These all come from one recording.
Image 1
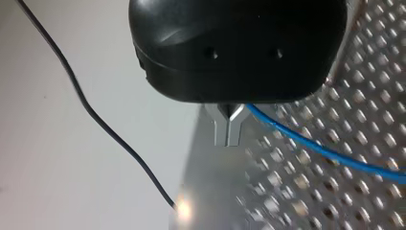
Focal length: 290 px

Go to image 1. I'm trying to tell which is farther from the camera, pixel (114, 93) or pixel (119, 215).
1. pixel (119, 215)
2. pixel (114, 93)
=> 2
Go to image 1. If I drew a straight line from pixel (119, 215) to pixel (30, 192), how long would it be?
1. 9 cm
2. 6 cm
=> 1
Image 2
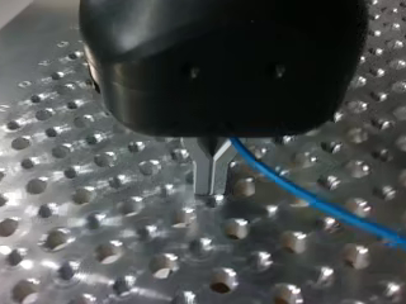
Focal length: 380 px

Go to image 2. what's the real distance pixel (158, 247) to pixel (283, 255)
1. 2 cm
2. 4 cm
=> 2
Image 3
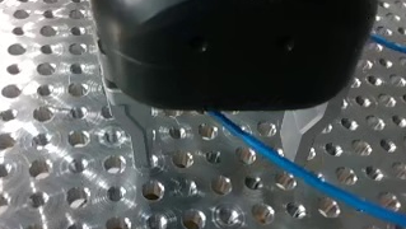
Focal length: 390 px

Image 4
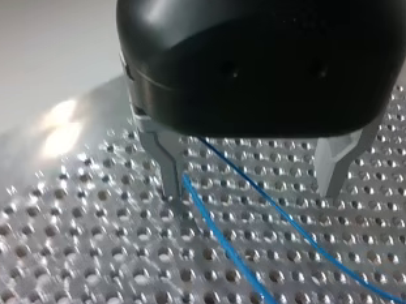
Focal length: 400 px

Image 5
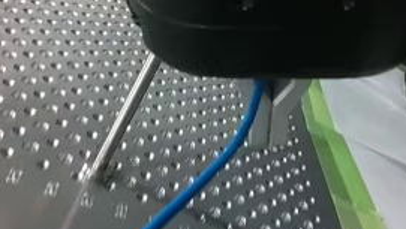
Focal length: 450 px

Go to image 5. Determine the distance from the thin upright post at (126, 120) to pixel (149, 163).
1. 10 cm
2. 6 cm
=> 2
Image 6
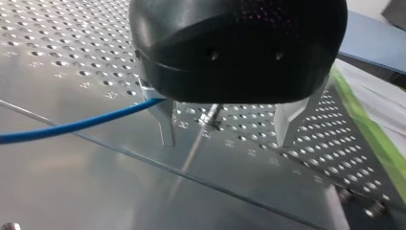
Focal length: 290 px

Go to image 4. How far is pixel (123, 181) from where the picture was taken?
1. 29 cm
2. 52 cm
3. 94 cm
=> 1
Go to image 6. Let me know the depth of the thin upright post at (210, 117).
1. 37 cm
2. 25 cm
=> 2
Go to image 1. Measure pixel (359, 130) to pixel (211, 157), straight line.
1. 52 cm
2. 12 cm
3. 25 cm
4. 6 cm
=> 2
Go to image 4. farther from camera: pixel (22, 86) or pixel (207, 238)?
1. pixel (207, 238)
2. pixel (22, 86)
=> 2
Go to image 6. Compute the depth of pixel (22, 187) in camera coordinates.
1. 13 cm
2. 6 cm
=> 1
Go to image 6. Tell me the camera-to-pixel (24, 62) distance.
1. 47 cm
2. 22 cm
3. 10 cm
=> 2
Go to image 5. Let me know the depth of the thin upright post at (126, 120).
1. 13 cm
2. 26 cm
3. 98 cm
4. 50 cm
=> 2
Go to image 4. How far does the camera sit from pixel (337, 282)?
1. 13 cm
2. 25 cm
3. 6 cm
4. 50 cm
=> 2
